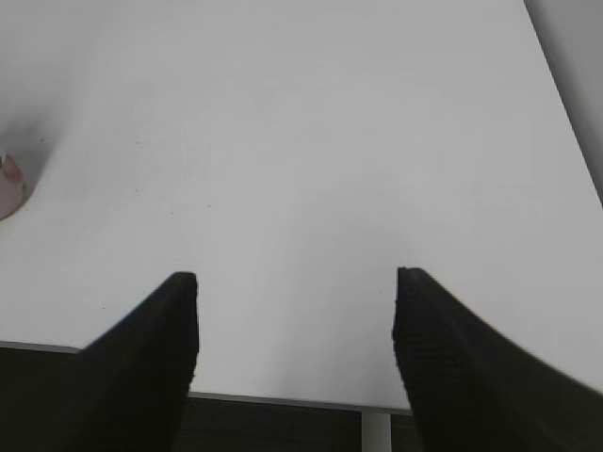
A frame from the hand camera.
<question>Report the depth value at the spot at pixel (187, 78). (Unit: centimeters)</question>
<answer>52.1</answer>
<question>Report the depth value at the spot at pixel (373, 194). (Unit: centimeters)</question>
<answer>43.2</answer>
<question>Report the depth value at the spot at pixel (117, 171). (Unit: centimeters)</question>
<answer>44.0</answer>
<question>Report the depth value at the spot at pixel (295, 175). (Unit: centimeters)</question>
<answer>44.3</answer>
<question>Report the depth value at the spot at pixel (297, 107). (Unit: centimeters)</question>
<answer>49.8</answer>
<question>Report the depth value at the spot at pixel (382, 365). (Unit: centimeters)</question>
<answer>34.1</answer>
